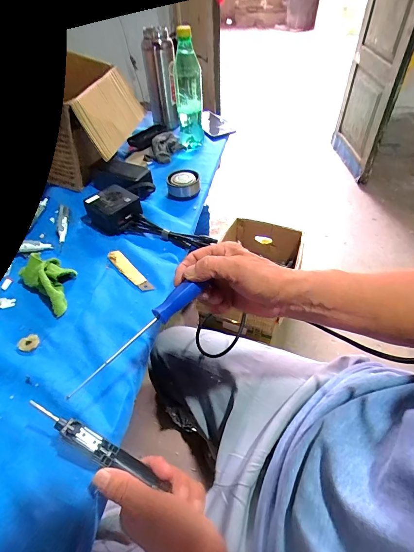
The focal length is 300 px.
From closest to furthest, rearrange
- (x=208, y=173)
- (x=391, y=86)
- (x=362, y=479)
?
(x=362, y=479), (x=208, y=173), (x=391, y=86)

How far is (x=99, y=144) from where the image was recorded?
22.31 inches

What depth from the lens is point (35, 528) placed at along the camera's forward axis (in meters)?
0.27

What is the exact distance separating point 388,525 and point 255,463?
6.63 inches

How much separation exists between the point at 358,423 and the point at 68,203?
1.969 feet

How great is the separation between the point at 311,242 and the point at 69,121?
1.14 metres

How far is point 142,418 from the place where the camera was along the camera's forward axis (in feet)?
3.03

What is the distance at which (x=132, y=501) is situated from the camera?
255mm

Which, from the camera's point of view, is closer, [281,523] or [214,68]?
[281,523]

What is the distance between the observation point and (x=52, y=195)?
0.63m

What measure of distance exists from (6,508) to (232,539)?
0.22 m

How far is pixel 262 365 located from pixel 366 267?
3.702 feet

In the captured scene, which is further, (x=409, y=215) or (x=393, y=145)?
(x=393, y=145)

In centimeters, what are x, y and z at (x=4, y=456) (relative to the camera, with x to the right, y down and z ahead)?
(-20.8, 18.5, 30.9)

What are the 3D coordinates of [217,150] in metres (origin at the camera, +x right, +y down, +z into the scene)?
(0.026, -0.313, 0.748)

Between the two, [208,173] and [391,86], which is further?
[391,86]

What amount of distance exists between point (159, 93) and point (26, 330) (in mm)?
697

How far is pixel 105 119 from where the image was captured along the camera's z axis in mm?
585

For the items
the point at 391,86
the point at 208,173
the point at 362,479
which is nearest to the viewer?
the point at 362,479

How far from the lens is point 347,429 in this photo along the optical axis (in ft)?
0.97

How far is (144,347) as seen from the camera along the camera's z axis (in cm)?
38.8

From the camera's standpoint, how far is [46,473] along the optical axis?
0.978 ft

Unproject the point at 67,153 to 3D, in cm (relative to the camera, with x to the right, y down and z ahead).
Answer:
(-27.0, -23.7, 58.2)
